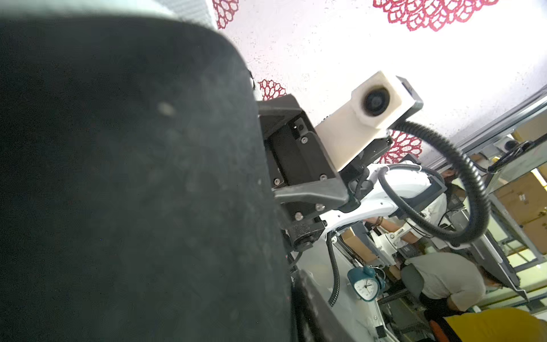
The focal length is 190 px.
Looking at this photo, is the spot at (407, 184) or the spot at (275, 78) farther from where the picture was taken?
[A] the spot at (275, 78) [B] the spot at (407, 184)
Answer: A
Which is the closer of the two, the spot at (469, 166) or the spot at (316, 58)?
[A] the spot at (316, 58) [B] the spot at (469, 166)
Answer: B
how far is it the spot at (379, 205) to the spot at (316, 58)
[A] 44.2 centimetres [B] 119.8 centimetres [C] 72.7 centimetres [D] 26.8 centimetres
Answer: A
How far into the scene is the spot at (431, 59), counting from the camera?
[A] 52.8 centimetres [B] 28.5 centimetres
Answer: A
How far back from the lens is the spot at (379, 205)?
[A] 38.9 centimetres [B] 21.0 centimetres
Answer: A
